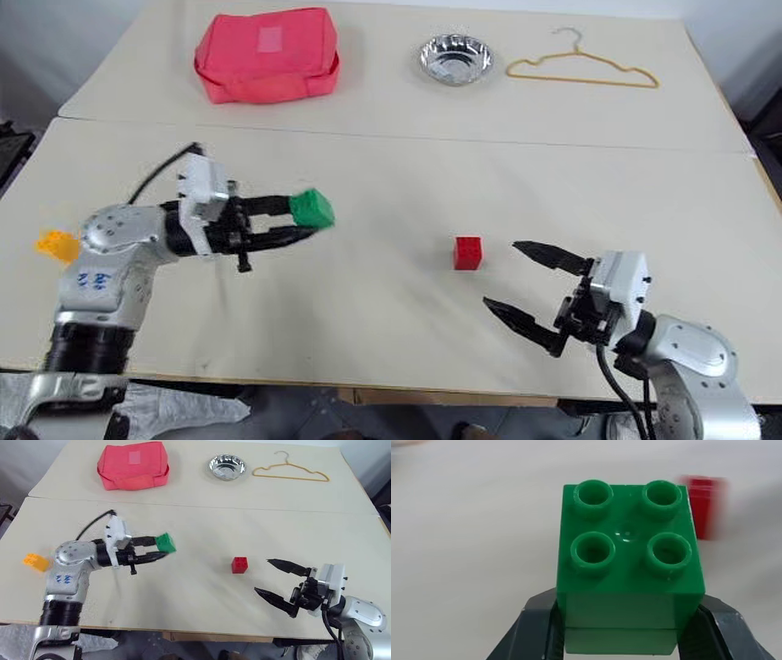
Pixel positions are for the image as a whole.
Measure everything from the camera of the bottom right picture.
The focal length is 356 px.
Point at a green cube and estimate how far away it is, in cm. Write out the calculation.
Position in the image: (630, 563)
Edge pixels: (557, 566), (701, 568)
Span in pixels = sqrt((701 - 557)**2 + (568 - 566)**2) = 144 px
Real span ~ 3.3 cm
Distance from the camera = focal length * real span / span in pixels = 356 * 3.3 / 144 = 8.2 cm
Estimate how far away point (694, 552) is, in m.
0.08
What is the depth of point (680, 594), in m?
0.08
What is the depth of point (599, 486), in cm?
9.1
